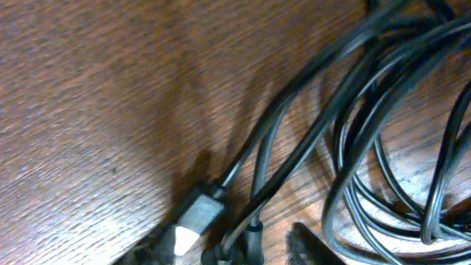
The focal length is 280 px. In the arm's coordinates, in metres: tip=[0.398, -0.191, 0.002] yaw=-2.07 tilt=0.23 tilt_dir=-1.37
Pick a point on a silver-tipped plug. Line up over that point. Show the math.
Silver-tipped plug: pixel (191, 222)
Going straight down, the gripper lands at: (234, 232)
Gap right in the picture ≈ -0.014 m
Gap up in the picture ≈ 0.003 m
Picture right, in the arm's axes = (cos(yaw), sin(yaw)) = (cos(-2.07), sin(-2.07)) = (-0.479, -0.878)
Picture up, in the arm's axes = (-sin(yaw), cos(yaw)) = (0.878, -0.479)
Move = gap right × picture right + gap up × picture up = -0.014 × (-0.479, -0.878) + 0.003 × (0.878, -0.479) = (0.009, 0.011) m
Target = tip + move = (0.398, -0.191) + (0.009, 0.011) = (0.407, -0.180) m
Distance to move = √(0.009² + 0.011²) = 0.014 m
Lined up before the move (within 0.02 m)? 0.014 < 0.02, so yes
